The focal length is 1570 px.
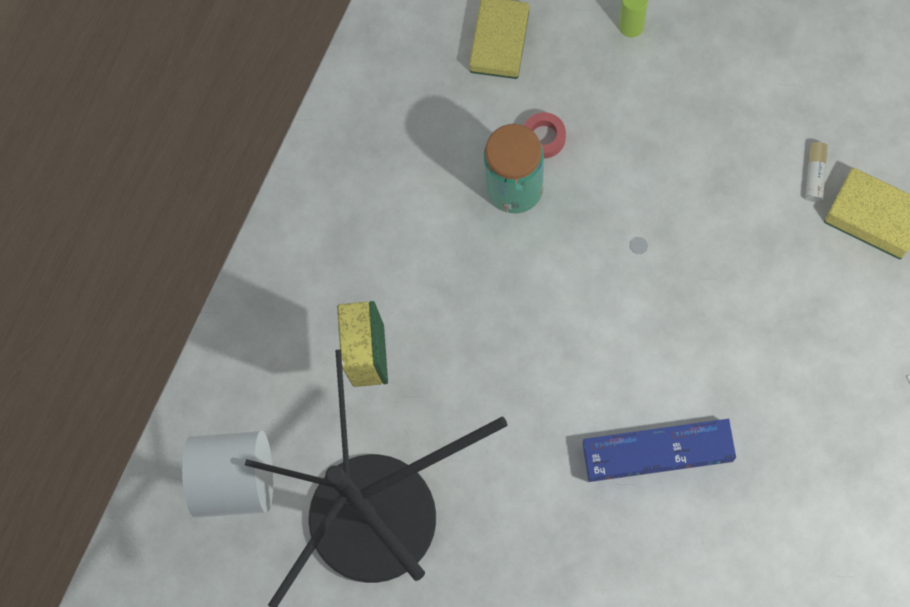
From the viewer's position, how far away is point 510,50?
1.95m

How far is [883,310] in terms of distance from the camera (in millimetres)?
1863

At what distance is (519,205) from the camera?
1.88 m

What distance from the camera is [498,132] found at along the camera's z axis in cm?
180.0

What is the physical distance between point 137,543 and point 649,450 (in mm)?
609

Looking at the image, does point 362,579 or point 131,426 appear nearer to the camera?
point 362,579

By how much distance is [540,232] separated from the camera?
1911 mm

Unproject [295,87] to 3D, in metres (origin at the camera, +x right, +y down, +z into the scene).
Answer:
(-0.279, -0.377, 2.734)

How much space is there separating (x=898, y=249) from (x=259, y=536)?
82.5 centimetres

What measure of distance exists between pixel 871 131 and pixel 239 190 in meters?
1.17

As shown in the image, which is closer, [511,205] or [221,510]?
[221,510]

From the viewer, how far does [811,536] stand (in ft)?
5.91

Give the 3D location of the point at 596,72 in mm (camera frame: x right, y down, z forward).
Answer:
(177, -290, 1960)

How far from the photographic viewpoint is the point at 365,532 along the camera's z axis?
181.6 cm

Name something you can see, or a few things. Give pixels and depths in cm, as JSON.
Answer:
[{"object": "jar", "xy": [514, 168], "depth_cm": 178.8}, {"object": "mug", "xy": [227, 474], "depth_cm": 158.6}]

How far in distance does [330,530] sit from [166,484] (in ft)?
0.68

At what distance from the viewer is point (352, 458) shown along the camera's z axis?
1840 millimetres

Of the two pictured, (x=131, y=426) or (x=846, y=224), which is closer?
(x=846, y=224)
